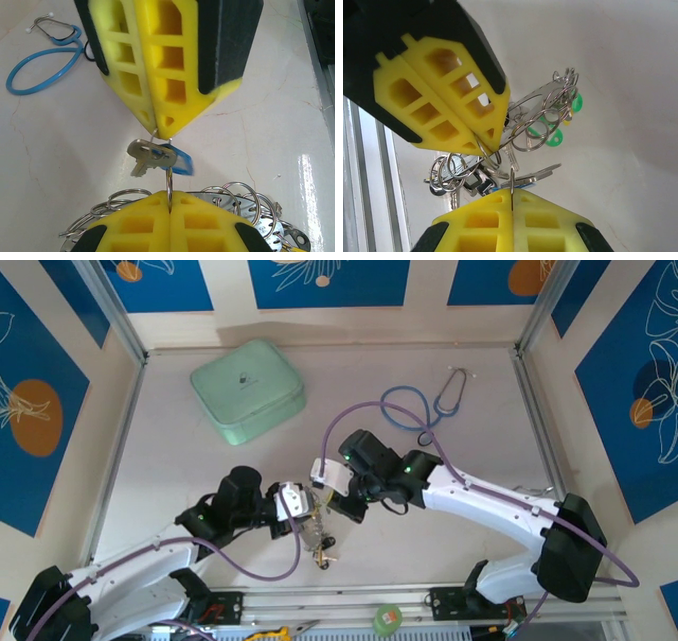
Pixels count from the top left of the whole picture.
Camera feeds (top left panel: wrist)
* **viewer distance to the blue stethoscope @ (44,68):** 42 cm
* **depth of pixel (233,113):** 27 cm
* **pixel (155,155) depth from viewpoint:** 9 cm
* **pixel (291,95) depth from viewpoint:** 26 cm
